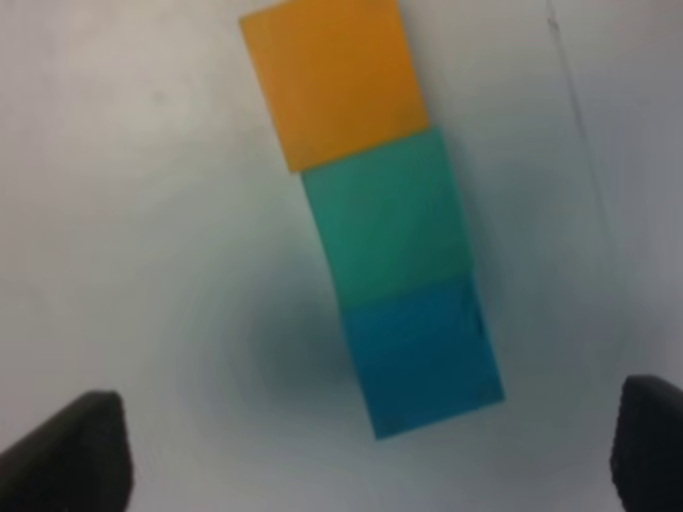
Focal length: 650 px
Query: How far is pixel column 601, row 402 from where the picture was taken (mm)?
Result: Around 228 mm.
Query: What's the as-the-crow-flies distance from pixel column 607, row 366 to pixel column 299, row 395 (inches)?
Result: The distance is about 4.2 in.
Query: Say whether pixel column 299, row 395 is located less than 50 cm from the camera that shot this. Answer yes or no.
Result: yes
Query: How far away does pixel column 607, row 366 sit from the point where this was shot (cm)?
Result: It's 22.5 cm away.
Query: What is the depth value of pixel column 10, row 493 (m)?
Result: I'd estimate 0.084 m.
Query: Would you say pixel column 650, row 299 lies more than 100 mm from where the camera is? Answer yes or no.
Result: yes
